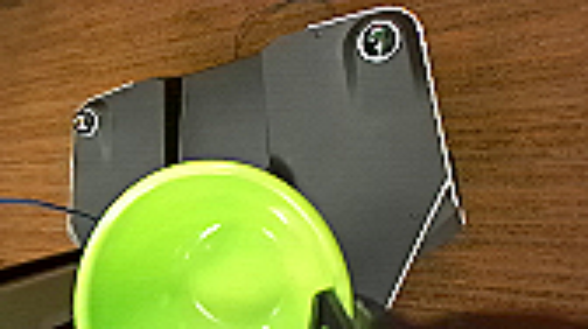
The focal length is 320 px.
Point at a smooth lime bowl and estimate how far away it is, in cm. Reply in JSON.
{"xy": [211, 253], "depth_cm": 16.1}
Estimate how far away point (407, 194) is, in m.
0.385
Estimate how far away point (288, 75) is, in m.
0.464
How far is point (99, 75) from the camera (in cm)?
92.6
